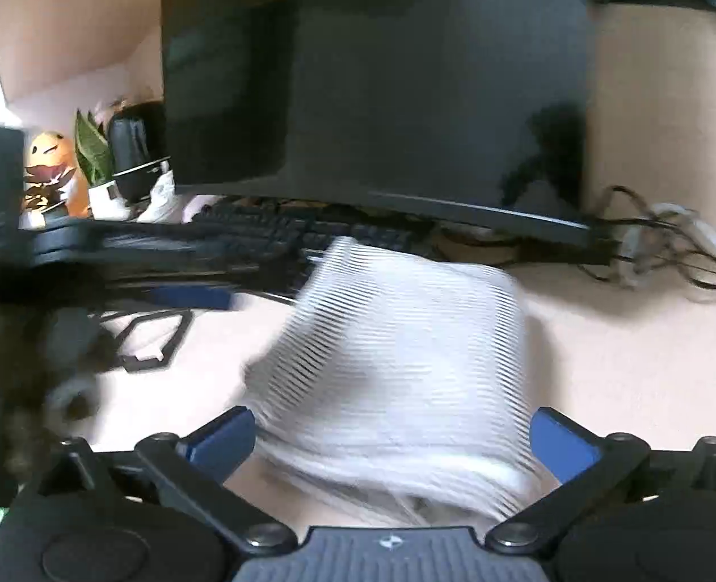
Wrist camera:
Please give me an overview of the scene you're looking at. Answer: Your open gripper, with blue pads on its fingers, is facing a bundle of light cloth on a pale desk. Behind it are a keyboard, a large dark screen and some tangled cables, with a green-leaved plant and an orange figure over to the left. Another dark piece of equipment is blurred in the left foreground.
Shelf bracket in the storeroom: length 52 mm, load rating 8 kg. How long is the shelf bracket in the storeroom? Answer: The shelf bracket in the storeroom is 52 mm long.
Quick check: how far is the tabletop at 642,369 from the white garment at 409,358? [centimetres] Round it. Answer: approx. 19 cm
How far is the white garment at 409,358 from where the picture was taken? [centimetres] Round it. Answer: approx. 22 cm
I need to know which of the surface at 299,259 and the tabletop at 642,369 is farther from the camera. Answer: the surface at 299,259
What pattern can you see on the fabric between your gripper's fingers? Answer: Thin grey and white stripes
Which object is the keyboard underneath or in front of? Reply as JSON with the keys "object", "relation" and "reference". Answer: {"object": "keyboard", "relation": "in front of", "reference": "monitor"}
